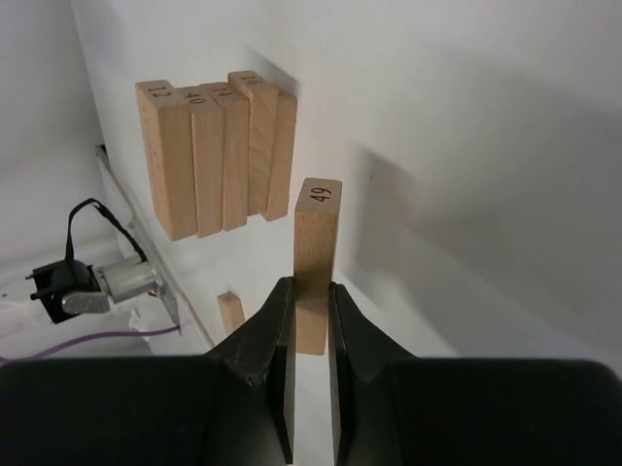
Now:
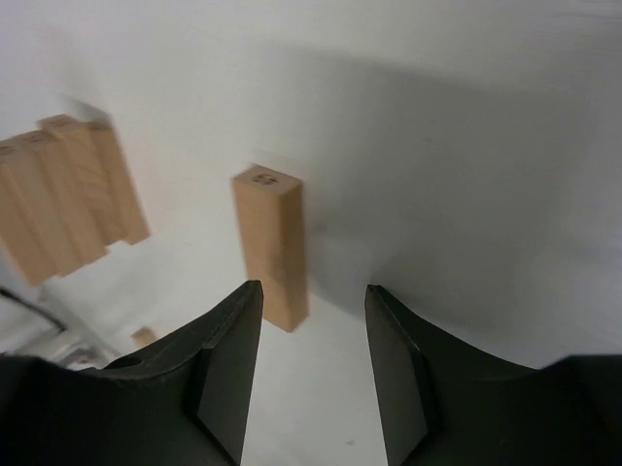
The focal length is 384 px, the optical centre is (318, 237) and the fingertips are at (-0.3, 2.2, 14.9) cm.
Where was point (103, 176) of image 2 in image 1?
[271, 145]
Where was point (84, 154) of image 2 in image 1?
[263, 119]
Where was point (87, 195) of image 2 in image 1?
[251, 162]
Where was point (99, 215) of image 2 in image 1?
[252, 183]
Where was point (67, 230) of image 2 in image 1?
[221, 193]
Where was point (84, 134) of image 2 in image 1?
[271, 98]
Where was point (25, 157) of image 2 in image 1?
[213, 111]
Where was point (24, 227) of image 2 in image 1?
[188, 181]
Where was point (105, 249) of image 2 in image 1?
[246, 220]
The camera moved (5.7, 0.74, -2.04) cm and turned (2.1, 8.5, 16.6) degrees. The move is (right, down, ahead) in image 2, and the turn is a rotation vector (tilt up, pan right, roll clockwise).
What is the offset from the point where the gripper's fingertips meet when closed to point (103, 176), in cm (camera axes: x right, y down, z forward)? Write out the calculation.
Match in image 1: (271, 145)
Lens distortion: small
Corrected for the turn = (271, 145) rotated by (-2.1, -8.5, -16.6) degrees = (190, 183)
Disparity in x = 190 − 103 = 87 px
Pixels from centre = 190 − 318 = -128 px
Depth = (focal length × move right − pixels from centre × move ahead) ÷ disparity = (384 × 5.7 − (-128) × (-2.04)) ÷ 87 = (2188.8 − 261.12) ÷ 87 = 1927.68 ÷ 87 = 22.2 cm
Right of the camera ≈ -12.6 cm
Down from the camera ≈ -3.6 cm
From the fingertips = (right, down, depth) − fingertips = (-12.6, -3.6, 22.2) − (-0.3, 2.2, 14.9) = (-12.3, -5.8, 7.3) cm
Between the fingers? no
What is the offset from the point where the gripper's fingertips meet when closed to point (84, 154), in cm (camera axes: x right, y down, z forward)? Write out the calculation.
Match in image 1: (263, 119)
Lens distortion: small
Corrected for the turn = (263, 119) rotated by (-2.1, -8.5, -16.6) degrees = (174, 159)
Disparity in x = 174 − 84 = 90 px
Pixels from centre = 174 − 318 = -144 px
Depth = (focal length × move right − pixels from centre × move ahead) ÷ disparity = (384 × 5.7 − (-144) × (-2.04)) ÷ 90 = (2188.8 − 293.76) ÷ 90 = 1895.04 ÷ 90 = 21.1 cm
Right of the camera = (x − centre x) × depth ÷ focal length = (84 − 318) × 21.1 ÷ 384 = -12.9 cm
Down from the camera = (y − centre y) × depth ÷ focal length = (154 − 237) × 21.1 ÷ 384 = -4.6 cm
From the fingertips = (right, down, depth) − fingertips = (-12.9, -4.6, 21.1) − (-0.3, 2.2, 14.9) = (-12.6, -6.8, 6.2) cm
Between the fingers? no
